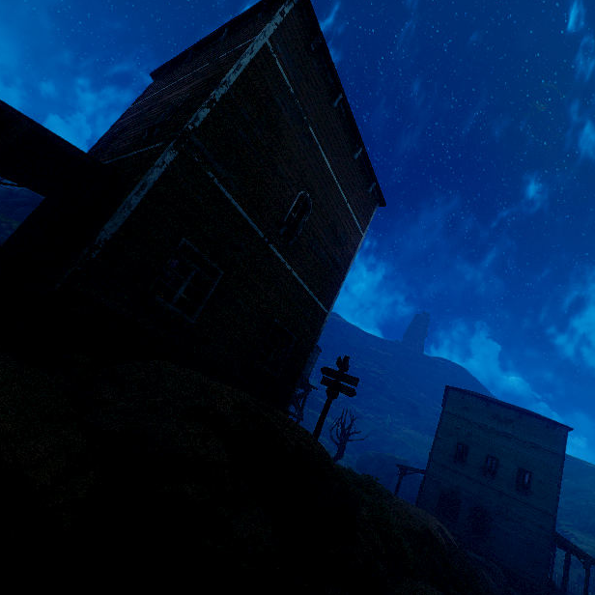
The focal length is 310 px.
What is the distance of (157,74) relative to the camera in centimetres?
1352

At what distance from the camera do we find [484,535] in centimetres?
2136

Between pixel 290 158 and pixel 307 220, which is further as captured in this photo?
pixel 307 220

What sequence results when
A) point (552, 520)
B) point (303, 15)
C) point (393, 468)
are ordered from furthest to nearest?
point (393, 468)
point (552, 520)
point (303, 15)

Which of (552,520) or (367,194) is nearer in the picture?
(367,194)

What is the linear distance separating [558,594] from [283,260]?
89.1ft

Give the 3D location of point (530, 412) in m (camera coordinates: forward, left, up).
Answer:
(24.16, -18.16, -9.03)

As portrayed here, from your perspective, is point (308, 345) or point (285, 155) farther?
point (308, 345)

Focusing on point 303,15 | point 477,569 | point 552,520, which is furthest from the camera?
point 552,520

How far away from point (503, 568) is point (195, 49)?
33.5m

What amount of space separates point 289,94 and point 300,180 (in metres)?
2.37

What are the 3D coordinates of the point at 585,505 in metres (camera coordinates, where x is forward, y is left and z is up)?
(52.94, -49.17, -35.58)

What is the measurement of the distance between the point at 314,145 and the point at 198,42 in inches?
240

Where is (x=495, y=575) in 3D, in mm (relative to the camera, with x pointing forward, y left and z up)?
(18005, -11503, -16193)

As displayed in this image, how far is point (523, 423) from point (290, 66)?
28090 millimetres

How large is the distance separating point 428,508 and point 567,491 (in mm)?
59826

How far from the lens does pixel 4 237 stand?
23188 mm

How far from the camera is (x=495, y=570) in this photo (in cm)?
1845

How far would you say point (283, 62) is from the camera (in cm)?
871

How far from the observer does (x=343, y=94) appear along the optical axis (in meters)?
10.7

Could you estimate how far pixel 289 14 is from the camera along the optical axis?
28.3 feet

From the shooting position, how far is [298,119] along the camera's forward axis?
952 centimetres

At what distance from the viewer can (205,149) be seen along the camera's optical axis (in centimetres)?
723
